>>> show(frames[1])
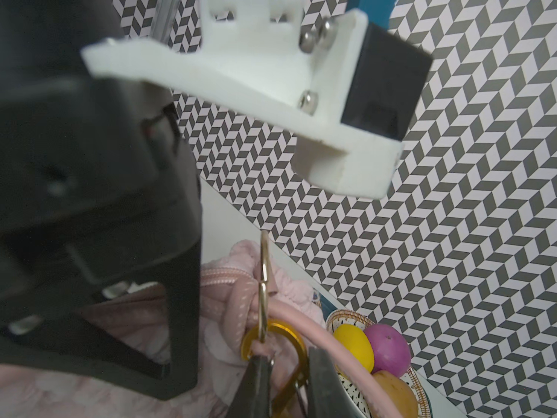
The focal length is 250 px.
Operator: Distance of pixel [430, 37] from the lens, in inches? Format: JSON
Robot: {"estimate_in": 16.3}
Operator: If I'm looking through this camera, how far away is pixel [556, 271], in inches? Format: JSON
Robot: {"estimate_in": 16.3}
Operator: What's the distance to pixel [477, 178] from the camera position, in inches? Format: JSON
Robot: {"estimate_in": 16.9}
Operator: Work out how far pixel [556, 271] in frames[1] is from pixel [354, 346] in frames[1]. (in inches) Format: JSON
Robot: {"estimate_in": 12.9}
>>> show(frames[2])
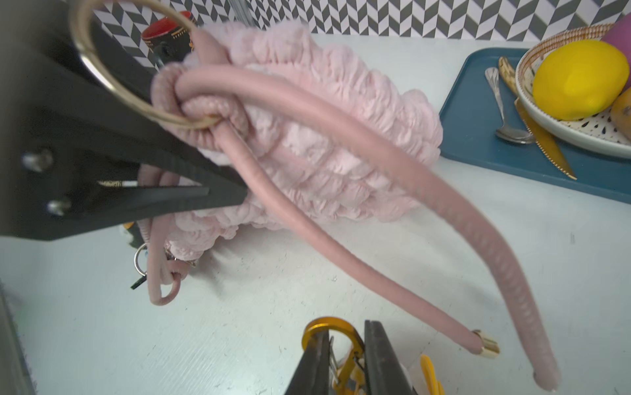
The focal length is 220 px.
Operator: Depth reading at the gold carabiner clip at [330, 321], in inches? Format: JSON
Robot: {"estimate_in": 3.6}
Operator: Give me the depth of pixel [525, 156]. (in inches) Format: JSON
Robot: {"estimate_in": 9.3}
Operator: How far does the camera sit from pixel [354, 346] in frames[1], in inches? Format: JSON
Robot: {"estimate_in": 15.6}
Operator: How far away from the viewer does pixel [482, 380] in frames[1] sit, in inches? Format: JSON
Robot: {"estimate_in": 18.8}
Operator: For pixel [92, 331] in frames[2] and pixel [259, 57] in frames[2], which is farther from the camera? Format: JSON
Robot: {"estimate": "pixel [92, 331] in frames[2]"}
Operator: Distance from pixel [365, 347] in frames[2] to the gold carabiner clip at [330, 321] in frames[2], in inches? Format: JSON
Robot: {"estimate_in": 0.8}
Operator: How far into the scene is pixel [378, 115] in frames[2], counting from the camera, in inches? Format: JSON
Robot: {"estimate_in": 4.0}
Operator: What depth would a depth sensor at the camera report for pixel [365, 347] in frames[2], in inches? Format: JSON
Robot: {"estimate_in": 2.9}
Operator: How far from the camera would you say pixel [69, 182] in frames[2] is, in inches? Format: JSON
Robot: {"estimate_in": 3.1}
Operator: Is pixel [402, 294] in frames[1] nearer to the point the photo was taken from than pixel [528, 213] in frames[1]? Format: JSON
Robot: {"estimate": false}
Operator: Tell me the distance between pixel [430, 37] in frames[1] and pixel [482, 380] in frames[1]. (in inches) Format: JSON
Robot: {"estimate_in": 22.0}
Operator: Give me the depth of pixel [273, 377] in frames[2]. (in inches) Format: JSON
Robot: {"estimate_in": 7.2}
